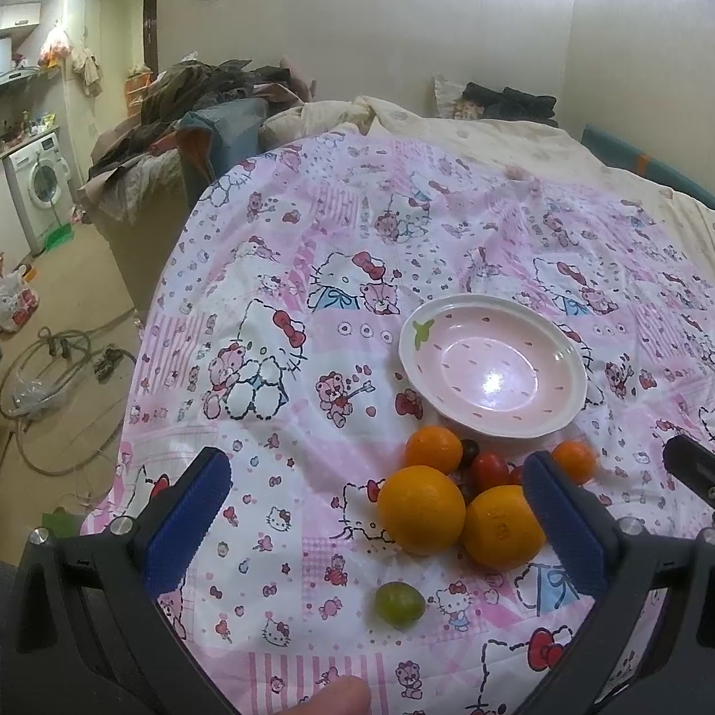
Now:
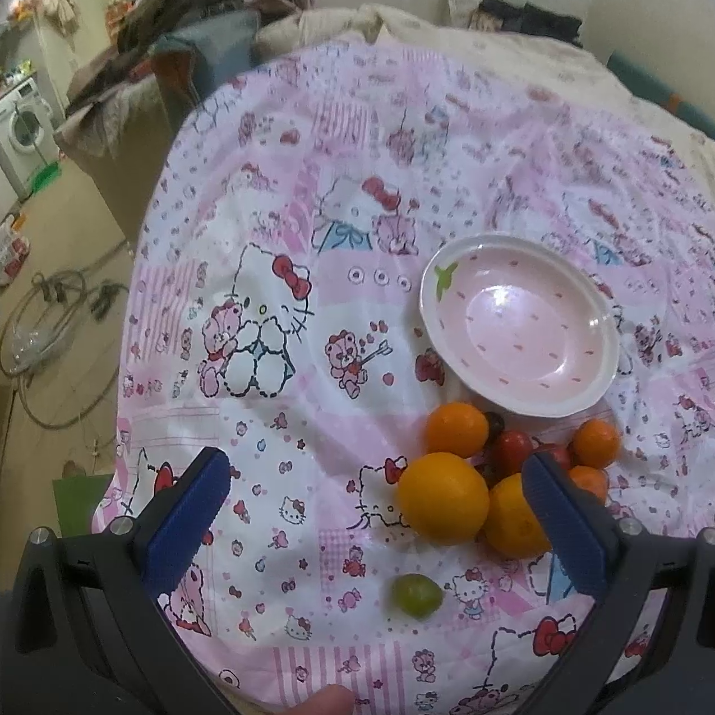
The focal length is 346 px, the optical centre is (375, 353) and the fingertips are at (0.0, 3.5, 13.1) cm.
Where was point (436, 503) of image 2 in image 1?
[416, 507]
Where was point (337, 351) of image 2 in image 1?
[326, 388]
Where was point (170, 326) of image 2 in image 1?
[179, 365]
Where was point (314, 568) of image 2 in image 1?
[296, 573]
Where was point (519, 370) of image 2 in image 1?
[492, 405]
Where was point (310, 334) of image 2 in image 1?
[303, 374]
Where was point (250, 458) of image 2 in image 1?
[243, 471]
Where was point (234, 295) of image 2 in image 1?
[238, 340]
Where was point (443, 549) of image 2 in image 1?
[425, 563]
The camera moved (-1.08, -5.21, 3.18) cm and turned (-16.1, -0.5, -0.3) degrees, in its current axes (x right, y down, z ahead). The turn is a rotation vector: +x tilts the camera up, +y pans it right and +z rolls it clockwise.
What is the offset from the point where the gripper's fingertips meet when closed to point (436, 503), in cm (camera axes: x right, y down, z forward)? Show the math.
Match in image 1: (416, 507)
Lens distortion: small
With the camera's turn undone = (416, 507) rotated by (16.1, 0.5, 0.3) degrees = (415, 401)
Parallax in y = 401 - 503 = -102 px
Pixels from centre = 401 - 353 = 48 px
Depth = (focal length · move down - pixels from centre · move ahead) / parallax = (346 · (-5.21) - 48 · 3.18) / (-102) = (-1802.66 - 152.64) / (-102) = -1955.3 / (-102) = 19.2 cm
Right of the camera ≈ 3.7 cm
Down from the camera ≈ 9.0 cm
Offset = (right, down, depth) - fingertips = (3.7, 9.0, 19.2) - (0.0, 3.5, 13.1) = (3.7, 5.5, 6.1) cm
If I closed now, would that point be between the fingertips? no
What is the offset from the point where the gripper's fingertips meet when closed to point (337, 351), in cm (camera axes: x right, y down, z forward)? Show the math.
Match in image 1: (326, 388)
Lens distortion: small
With the camera's turn undone = (326, 388) rotated by (16.1, 0.5, 0.3) degrees = (329, 290)
Parallax in y = 290 - 351 = -61 px
Pixels from centre = 290 - 353 = -63 px
Depth = (focal length · move down - pixels from centre · move ahead) / parallax = (346 · (-5.21) - (-63) · 3.18) / (-61) = (-1802.66 - (-200.34)) / (-61) = -1602.32 / (-61) = 26.3 cm
Right of the camera = (x - centre x) · depth / focal length = (337 - 375) · 26.3 / 346 = -2.9 cm
Down from the camera = (y - centre y) · depth / focal length = (351 - 353) · 26.3 / 346 = -0.2 cm
Offset = (right, down, depth) - fingertips = (-2.9, -0.2, 26.3) - (0.0, 3.5, 13.1) = (-2.9, -3.7, 13.2) cm
If I closed now, would that point be between the fingertips? no
